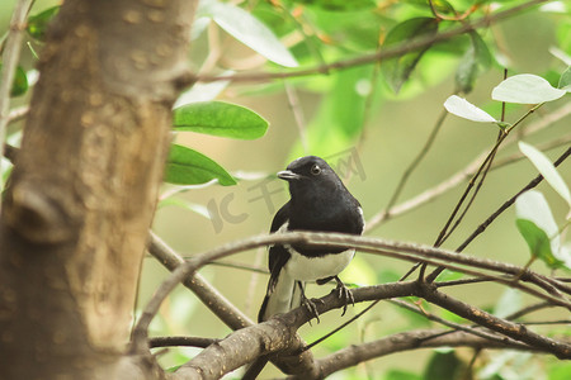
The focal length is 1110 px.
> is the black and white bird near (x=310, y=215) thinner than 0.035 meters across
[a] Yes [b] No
b
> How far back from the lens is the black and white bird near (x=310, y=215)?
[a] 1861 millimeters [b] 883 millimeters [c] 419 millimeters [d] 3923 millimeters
b
